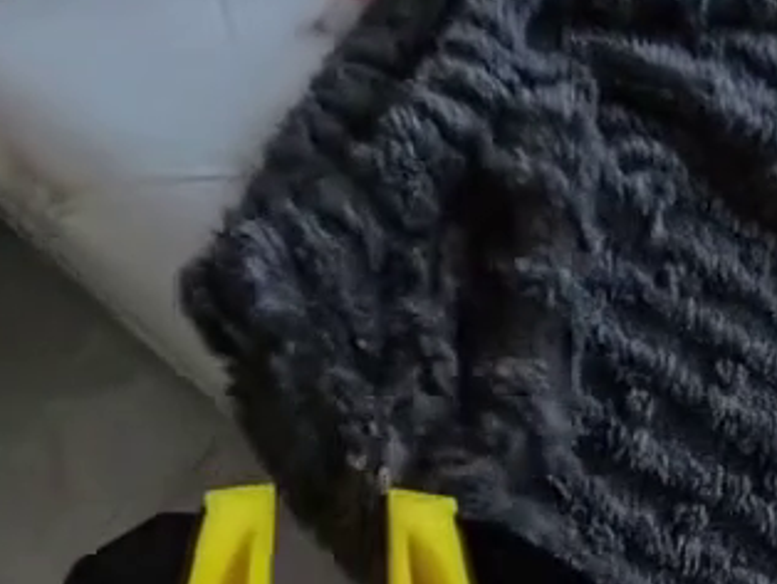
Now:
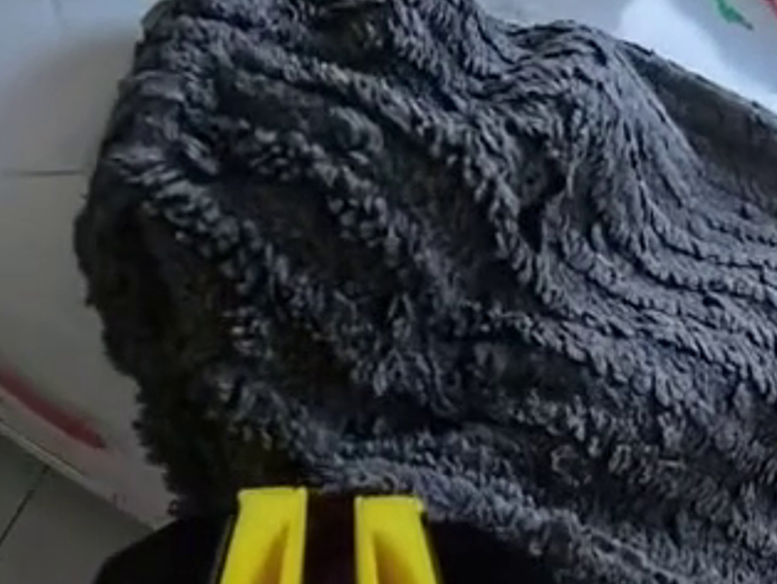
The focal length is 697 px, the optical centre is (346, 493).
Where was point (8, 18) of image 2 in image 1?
[175, 17]
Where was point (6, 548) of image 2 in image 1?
[193, 482]
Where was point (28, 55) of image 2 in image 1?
[192, 57]
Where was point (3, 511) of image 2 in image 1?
[195, 446]
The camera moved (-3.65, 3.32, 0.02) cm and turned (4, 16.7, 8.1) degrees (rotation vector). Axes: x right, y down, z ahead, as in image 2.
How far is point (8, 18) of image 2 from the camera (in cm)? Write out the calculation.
Same point in image 1: (175, 17)
Lens distortion: too large to triangulate
Estimated depth ≈ 27.6 cm
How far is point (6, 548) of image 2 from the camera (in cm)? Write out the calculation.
Same point in image 1: (193, 482)
Lens distortion: too large to triangulate
Estimated depth ≈ 113.4 cm
